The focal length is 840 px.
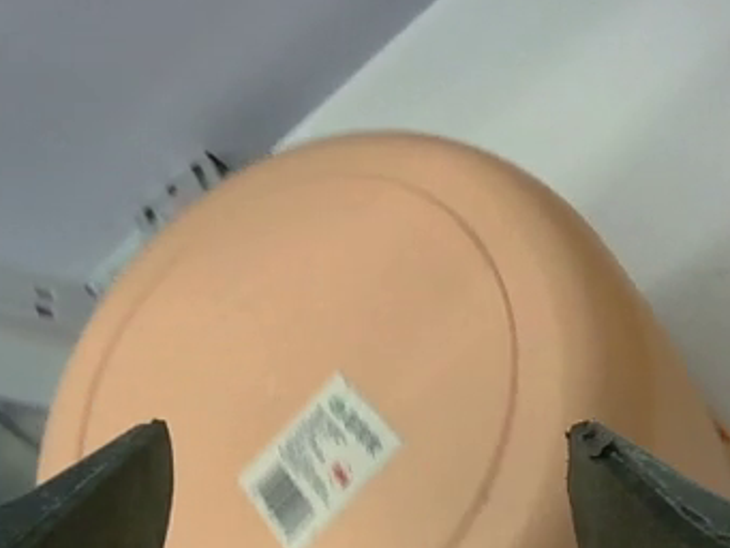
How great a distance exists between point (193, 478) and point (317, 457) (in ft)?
0.139

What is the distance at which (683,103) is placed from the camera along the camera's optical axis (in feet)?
1.688

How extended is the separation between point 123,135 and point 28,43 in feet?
0.351

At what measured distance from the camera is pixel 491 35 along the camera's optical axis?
630 millimetres

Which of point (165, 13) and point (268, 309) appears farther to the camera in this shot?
point (165, 13)

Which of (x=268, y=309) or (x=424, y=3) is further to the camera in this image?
(x=424, y=3)

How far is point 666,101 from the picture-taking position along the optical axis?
0.522 m

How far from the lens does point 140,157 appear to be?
28.98 inches

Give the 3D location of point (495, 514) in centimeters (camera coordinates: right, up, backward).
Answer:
(3.1, -5.7, -19.2)

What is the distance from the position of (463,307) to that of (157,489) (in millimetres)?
108

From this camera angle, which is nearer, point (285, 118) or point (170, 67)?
point (170, 67)

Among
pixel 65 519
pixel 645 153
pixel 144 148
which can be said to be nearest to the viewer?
pixel 65 519

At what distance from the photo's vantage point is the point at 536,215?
22.7cm

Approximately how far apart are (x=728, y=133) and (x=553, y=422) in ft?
1.169

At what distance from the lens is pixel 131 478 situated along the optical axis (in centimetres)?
12.2

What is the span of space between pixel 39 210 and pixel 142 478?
65.5 centimetres

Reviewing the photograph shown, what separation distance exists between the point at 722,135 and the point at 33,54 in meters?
0.488

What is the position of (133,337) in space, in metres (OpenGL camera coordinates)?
(-0.078, -0.022, -0.284)

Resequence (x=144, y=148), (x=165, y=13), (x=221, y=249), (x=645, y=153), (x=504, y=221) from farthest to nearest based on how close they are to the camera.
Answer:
(x=144, y=148), (x=165, y=13), (x=645, y=153), (x=221, y=249), (x=504, y=221)

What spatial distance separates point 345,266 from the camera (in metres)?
0.249

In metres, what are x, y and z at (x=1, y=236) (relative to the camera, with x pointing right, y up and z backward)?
(-0.314, 0.031, -0.730)

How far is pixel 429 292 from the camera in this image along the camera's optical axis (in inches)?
9.04

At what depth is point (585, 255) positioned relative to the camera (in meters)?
0.219
